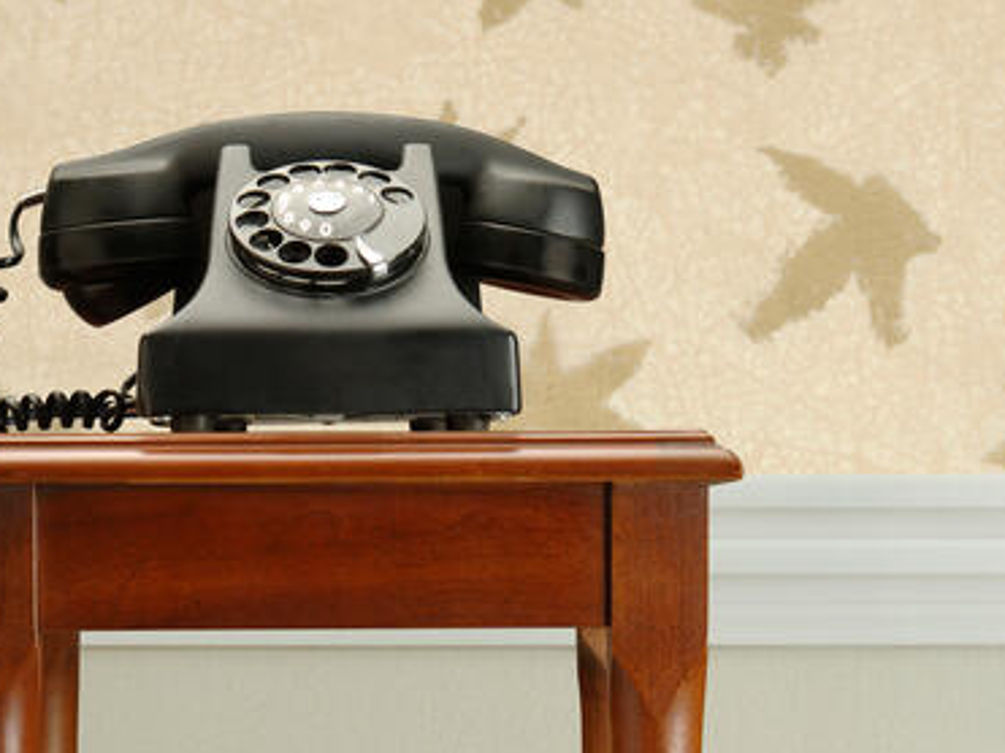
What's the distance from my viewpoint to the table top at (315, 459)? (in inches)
36.5 in

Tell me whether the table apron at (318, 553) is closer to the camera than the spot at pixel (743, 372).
yes

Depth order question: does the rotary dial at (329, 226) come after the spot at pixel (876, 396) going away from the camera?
no

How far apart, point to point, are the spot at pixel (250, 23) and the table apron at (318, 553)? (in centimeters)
56.3 cm

